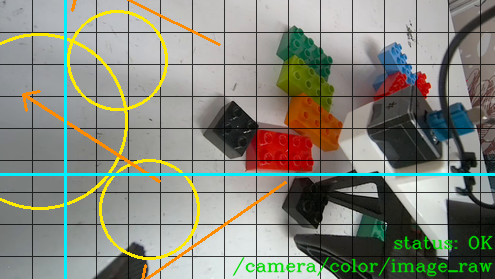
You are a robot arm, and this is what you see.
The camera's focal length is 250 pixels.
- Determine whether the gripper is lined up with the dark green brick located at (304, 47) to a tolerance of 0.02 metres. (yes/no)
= No.
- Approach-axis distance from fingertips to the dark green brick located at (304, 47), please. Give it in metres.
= 0.217
